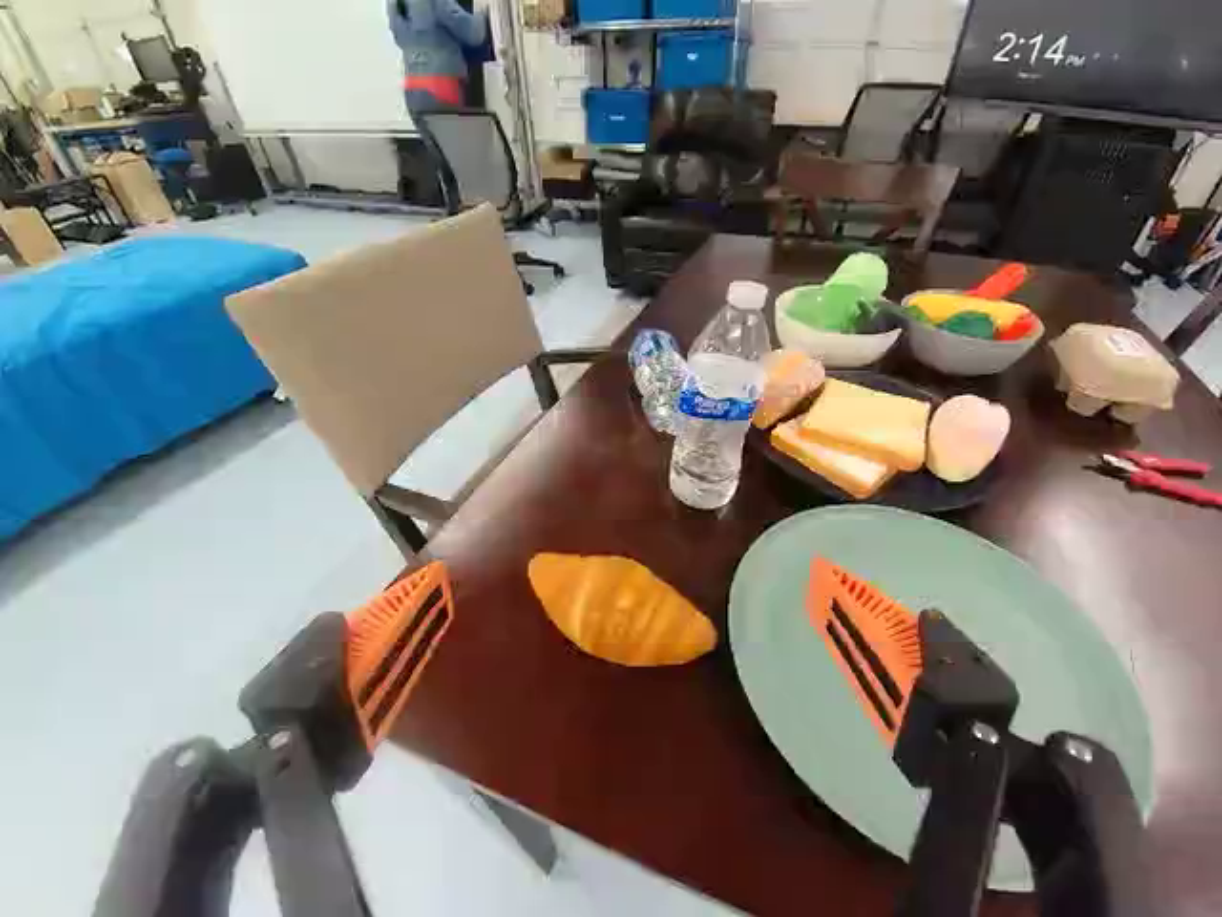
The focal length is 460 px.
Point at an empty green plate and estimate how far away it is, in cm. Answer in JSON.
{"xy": [821, 698], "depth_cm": 29.3}
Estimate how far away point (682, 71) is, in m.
2.85
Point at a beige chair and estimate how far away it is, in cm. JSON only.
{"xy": [392, 316], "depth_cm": 68.4}
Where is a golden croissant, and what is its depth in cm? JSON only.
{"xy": [621, 610], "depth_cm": 30.0}
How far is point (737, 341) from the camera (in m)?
0.34
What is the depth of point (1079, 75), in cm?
212.3
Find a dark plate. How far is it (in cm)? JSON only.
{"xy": [930, 491], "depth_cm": 43.3}
